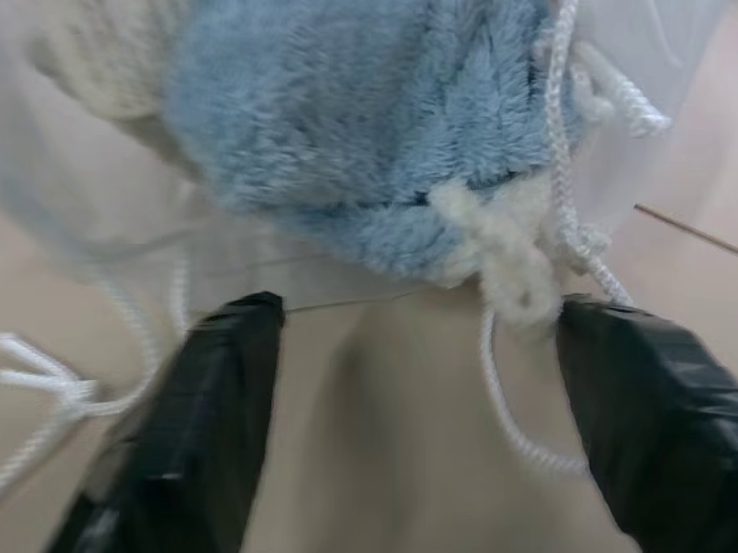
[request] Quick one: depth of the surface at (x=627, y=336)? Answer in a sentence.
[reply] The surface at (x=627, y=336) sits about 3.0 in away.
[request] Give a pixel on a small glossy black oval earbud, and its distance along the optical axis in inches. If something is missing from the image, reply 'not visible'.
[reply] not visible
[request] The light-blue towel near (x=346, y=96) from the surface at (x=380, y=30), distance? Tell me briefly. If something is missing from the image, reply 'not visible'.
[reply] 0.5 in or so.
